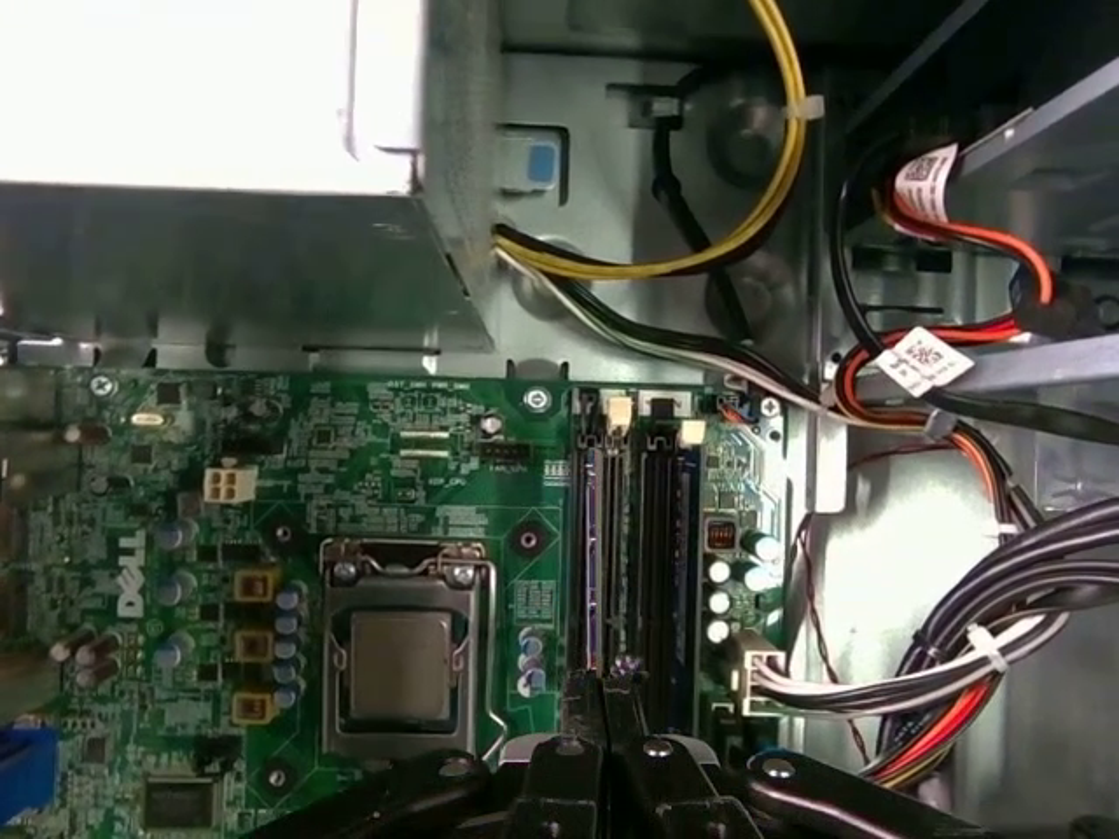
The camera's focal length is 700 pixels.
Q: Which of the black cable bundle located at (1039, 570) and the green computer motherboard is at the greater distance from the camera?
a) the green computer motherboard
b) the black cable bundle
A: a) the green computer motherboard
